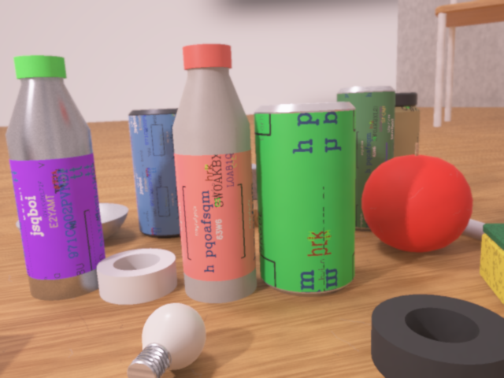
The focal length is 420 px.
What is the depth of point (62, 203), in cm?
27.2
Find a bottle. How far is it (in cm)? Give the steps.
Pixel: (214, 179)
Edges: (207, 43), (219, 302)
Span in the image = √((219 − 207)² + (302 − 43)²) = 259 px
True span ≈ 15.9 cm
Depth = focal length × true span ÷ span in the image = 420 × 15.9 ÷ 259 = 25.8 cm
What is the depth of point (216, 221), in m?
0.258
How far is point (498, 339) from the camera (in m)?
0.183
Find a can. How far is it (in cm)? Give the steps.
Pixel: (306, 196)
Edges: (304, 103), (311, 296)
Span in the image = √((311 − 304)² + (296 − 103)²) = 193 px
True span ≈ 12.0 cm
Depth = focal length × true span ÷ span in the image = 420 × 12.0 ÷ 193 = 26.1 cm
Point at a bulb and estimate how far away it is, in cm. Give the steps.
Pixel: (168, 341)
Edges: (142, 335), (197, 356)
Span in the image = √((197 − 142)² + (356 − 335)²) = 59 px
True span ≈ 2.7 cm
Depth = focal length × true span ÷ span in the image = 420 × 2.7 ÷ 59 = 19.2 cm
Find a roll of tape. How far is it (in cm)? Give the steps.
Pixel: (138, 280)
Edges: (99, 281), (175, 271)
Span in the image = √((175 − 99)² + (281 − 271)²) = 77 px
True span ≈ 5.0 cm
Depth = focal length × true span ÷ span in the image = 420 × 5.0 ÷ 77 = 27.3 cm
